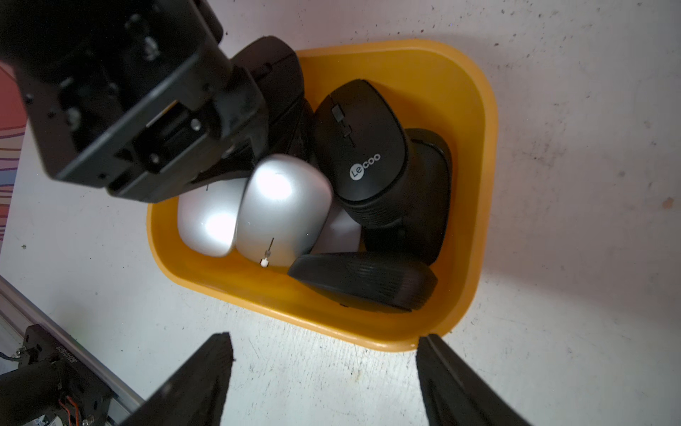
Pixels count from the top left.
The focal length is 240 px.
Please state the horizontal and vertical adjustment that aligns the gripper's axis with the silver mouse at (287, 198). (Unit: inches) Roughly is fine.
Left: 1 inch / up: 1 inch
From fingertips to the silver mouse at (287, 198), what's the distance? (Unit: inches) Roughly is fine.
About 4 inches
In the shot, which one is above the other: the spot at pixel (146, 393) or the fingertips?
The fingertips
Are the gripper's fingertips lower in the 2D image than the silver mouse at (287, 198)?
Yes
